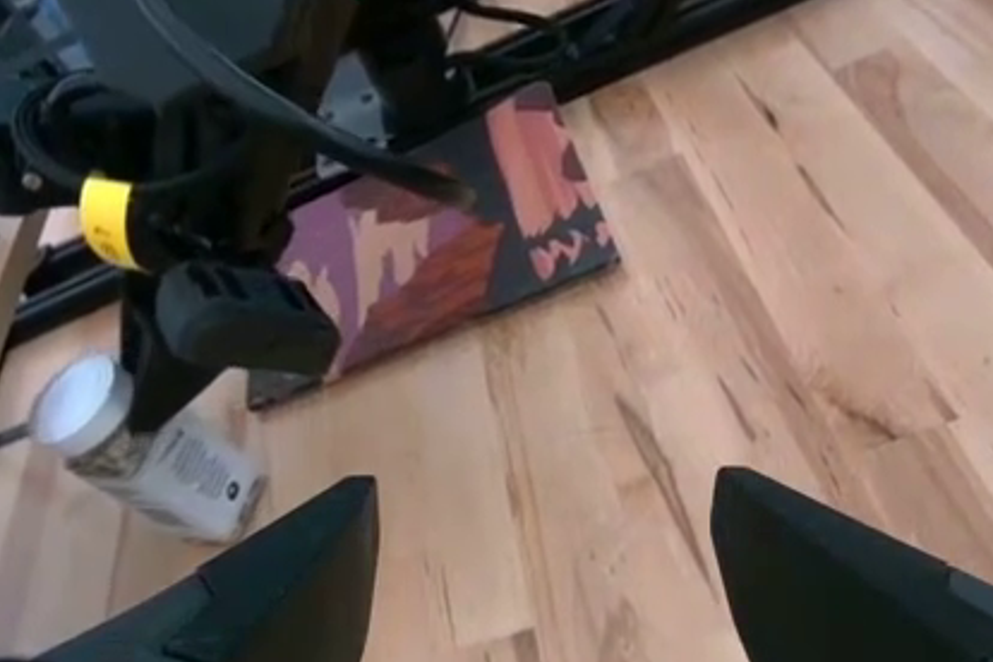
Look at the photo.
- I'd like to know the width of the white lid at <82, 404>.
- around 4.1 centimeters
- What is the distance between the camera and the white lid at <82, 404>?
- around 31.5 centimeters
